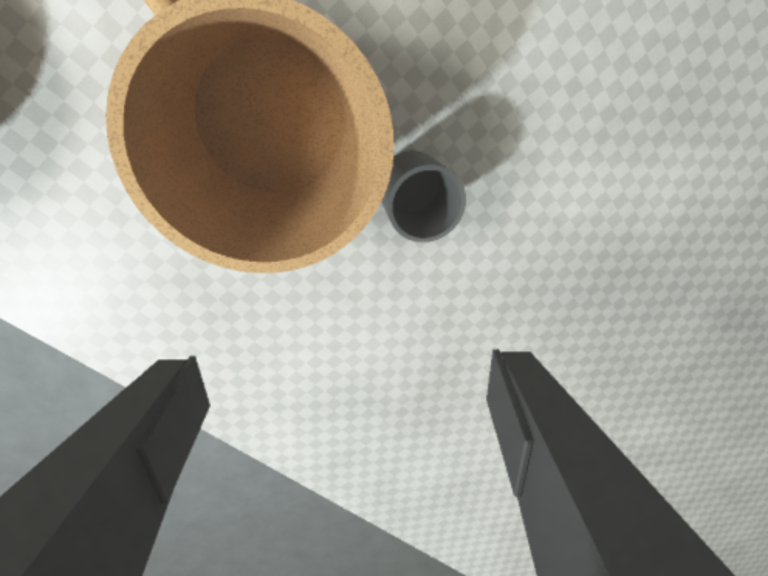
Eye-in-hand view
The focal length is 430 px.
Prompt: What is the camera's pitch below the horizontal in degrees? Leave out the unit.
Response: 59

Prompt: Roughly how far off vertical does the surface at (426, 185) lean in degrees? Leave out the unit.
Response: 90

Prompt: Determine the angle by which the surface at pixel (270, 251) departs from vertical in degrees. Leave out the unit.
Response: 1

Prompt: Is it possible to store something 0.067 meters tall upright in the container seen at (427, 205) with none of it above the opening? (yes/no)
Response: no

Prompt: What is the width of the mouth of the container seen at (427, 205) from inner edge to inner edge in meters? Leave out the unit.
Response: 0.034

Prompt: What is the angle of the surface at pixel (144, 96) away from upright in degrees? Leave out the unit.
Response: 2

